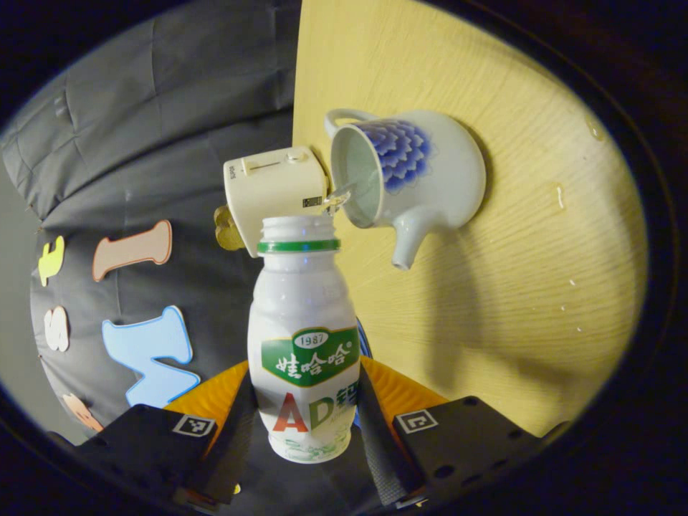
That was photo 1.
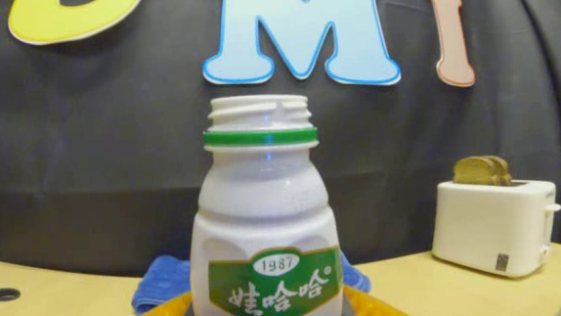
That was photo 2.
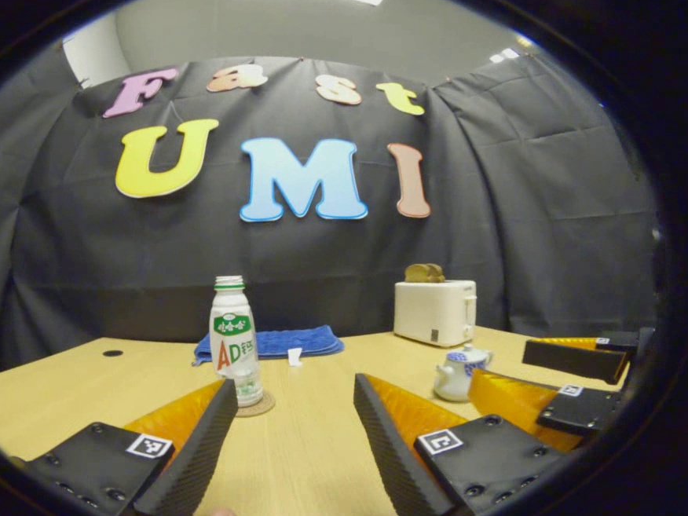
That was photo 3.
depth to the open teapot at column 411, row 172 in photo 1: 3.6 inches
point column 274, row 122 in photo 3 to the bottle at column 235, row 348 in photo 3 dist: 31.1 inches
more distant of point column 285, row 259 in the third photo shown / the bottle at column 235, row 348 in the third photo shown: point column 285, row 259 in the third photo shown
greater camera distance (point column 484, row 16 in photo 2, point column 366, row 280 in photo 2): point column 484, row 16 in photo 2
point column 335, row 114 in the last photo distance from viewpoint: 31.1 inches
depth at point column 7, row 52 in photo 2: 15.9 inches
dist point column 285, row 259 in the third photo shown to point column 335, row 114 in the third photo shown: 25.1 inches
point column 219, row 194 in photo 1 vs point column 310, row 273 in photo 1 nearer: point column 310, row 273 in photo 1
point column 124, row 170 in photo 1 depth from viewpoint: 17.0 inches
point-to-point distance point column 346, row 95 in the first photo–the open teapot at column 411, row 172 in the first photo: 7.9 inches
